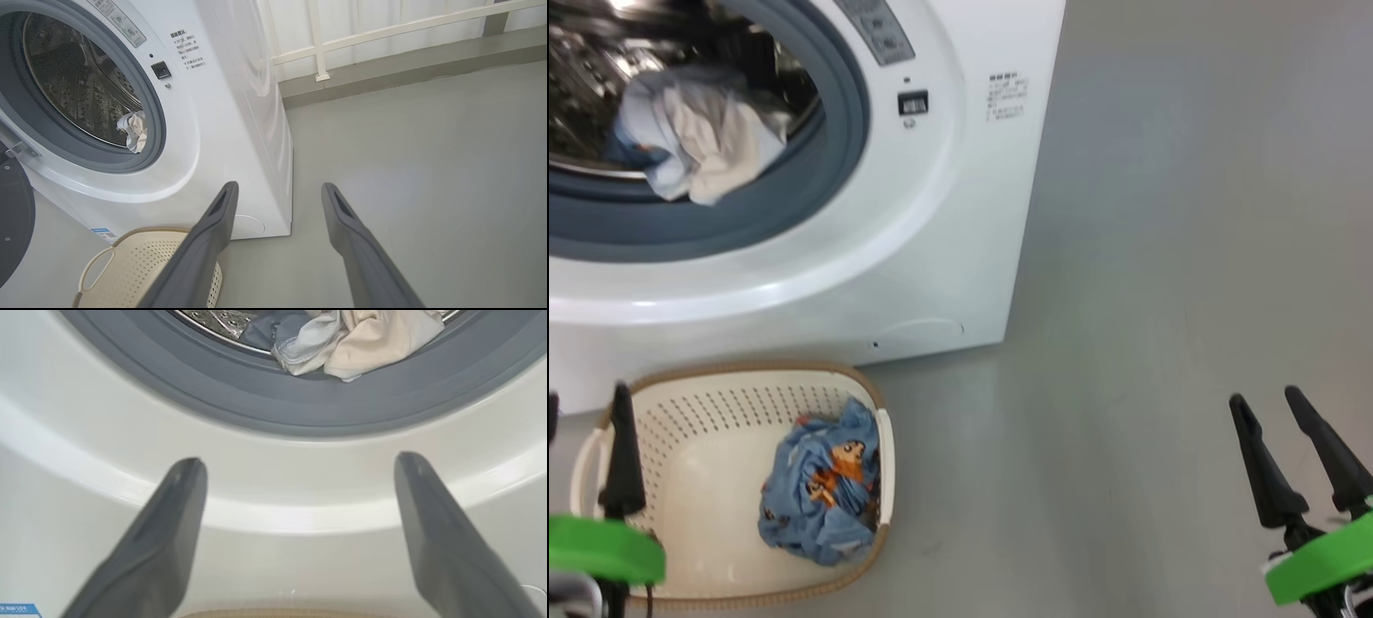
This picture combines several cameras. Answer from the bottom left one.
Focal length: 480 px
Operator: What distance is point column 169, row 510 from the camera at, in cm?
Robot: I'd say 9.2 centimeters.
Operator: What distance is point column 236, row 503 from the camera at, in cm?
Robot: I'd say 33.6 centimeters.
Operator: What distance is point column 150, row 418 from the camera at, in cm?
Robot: I'd say 28.2 centimeters.
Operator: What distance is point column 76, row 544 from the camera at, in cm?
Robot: I'd say 34.0 centimeters.
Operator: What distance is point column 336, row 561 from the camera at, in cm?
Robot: I'd say 37.1 centimeters.
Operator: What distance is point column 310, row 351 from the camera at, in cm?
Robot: I'd say 30.7 centimeters.
